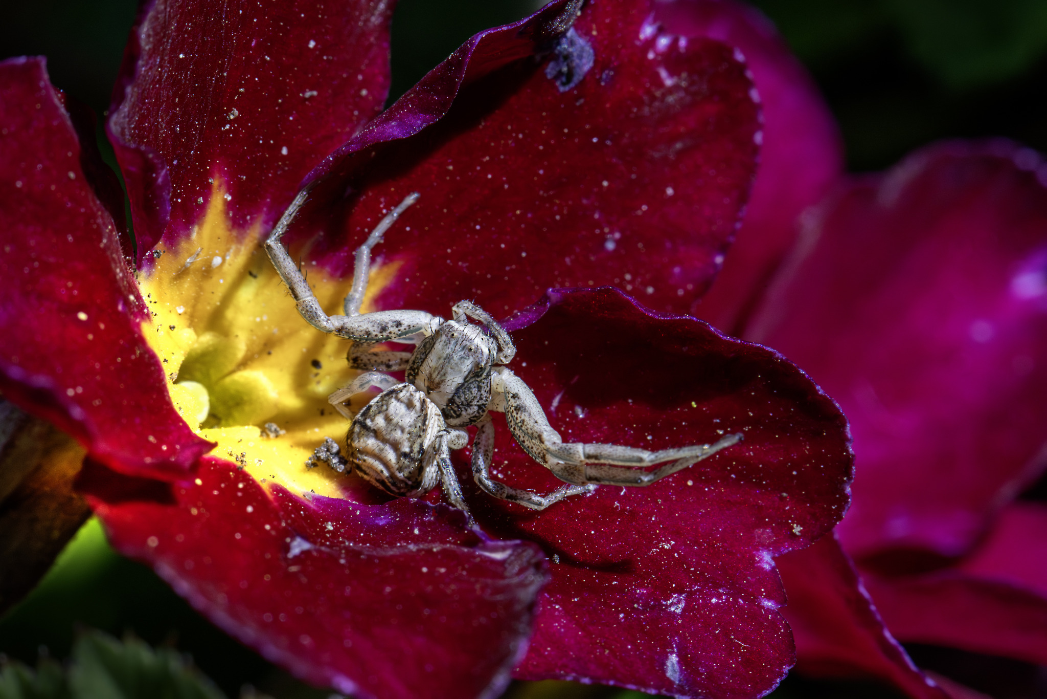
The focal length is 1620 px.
Question: Distance of the crab spider at 449,395 relative to point 837,435?
Answer: 1.2 centimeters.

Question: I'm wondering how far point 678,545 is from point 608,422.
Answer: 0.4 centimeters.

Question: Guess how far the crab spider is from the lens.
Answer: 5.1 centimeters.

Question: depth from camera for point 837,435
Answer: 4.7 centimeters.

